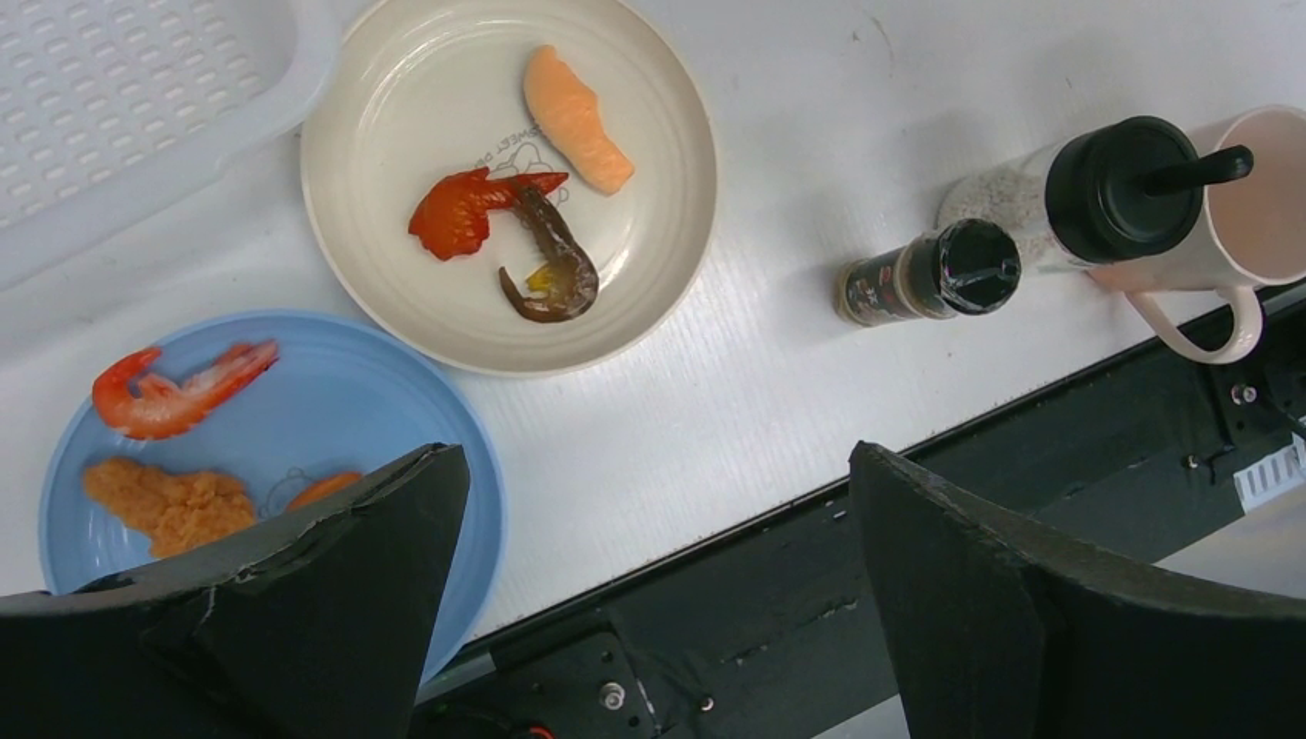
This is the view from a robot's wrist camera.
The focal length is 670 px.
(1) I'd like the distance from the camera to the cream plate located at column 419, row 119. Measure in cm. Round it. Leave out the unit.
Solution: 33
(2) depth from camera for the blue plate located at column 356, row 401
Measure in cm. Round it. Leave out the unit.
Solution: 33
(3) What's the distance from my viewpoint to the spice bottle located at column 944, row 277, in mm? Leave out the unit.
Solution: 276
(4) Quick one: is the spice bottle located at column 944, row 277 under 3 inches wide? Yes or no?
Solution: Yes
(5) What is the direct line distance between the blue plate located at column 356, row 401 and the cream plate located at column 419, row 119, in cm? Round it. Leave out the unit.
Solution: 14
